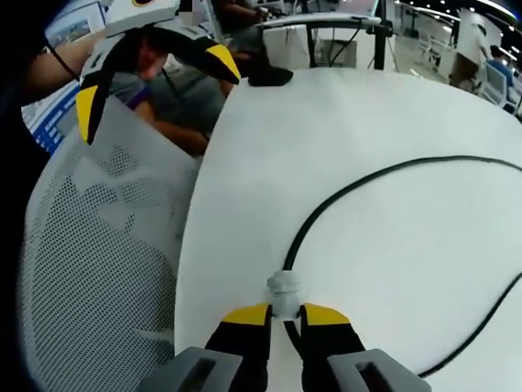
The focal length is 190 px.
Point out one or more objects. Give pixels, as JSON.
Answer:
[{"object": "cable gland", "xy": [285, 290]}]

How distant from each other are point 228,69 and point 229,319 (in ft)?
0.636

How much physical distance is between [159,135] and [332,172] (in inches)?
8.91

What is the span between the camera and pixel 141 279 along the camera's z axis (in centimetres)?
16.9

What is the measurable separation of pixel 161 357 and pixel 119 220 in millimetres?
160

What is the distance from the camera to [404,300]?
106 mm

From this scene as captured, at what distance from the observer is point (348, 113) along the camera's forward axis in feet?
0.824

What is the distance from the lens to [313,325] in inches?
2.93

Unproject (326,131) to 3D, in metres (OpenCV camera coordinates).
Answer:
(0.084, -0.086, 0.235)

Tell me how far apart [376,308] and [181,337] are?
168mm

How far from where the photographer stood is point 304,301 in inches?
5.12

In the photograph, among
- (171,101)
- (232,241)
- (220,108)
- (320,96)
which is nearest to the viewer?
(232,241)

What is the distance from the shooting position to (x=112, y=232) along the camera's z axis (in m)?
0.162

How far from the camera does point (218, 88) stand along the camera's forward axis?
2.008 ft

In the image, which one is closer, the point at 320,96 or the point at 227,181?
the point at 227,181

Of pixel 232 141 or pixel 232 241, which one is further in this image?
pixel 232 141

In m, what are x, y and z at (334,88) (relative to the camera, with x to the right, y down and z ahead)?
(0.132, -0.204, 0.306)

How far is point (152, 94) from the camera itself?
441 millimetres
